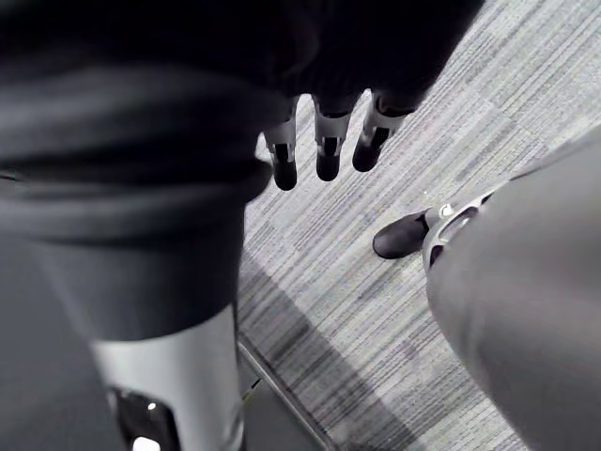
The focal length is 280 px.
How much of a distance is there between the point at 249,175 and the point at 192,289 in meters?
0.030

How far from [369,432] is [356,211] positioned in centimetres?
47.2

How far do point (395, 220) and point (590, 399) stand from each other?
1.716ft

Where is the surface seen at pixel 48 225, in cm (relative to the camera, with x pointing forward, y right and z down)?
(5.3, -4.5, -0.2)

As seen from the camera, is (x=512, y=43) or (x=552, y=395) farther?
(x=512, y=43)

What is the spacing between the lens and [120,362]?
0.219ft

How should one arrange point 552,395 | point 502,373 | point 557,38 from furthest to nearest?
1. point 557,38
2. point 502,373
3. point 552,395

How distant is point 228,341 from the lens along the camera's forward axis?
0.258 ft

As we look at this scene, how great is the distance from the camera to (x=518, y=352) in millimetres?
129

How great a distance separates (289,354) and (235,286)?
2.085 feet

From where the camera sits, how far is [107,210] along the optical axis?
53 mm

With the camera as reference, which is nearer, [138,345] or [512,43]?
[138,345]

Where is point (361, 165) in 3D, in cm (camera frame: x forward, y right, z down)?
(18.8, 4.6, -4.7)

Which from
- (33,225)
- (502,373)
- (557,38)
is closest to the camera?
(33,225)

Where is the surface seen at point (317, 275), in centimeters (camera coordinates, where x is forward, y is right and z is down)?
(64.3, 5.8, 8.9)

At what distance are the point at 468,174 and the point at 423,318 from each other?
0.302m

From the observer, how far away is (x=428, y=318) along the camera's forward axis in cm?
57.7

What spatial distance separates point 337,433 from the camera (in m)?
0.619

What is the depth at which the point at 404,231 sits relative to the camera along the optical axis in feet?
1.836

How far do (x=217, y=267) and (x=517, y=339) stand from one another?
14.2 centimetres

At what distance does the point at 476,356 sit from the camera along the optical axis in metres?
0.163

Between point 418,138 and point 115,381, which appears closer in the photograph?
point 115,381

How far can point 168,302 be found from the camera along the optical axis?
0.211 feet
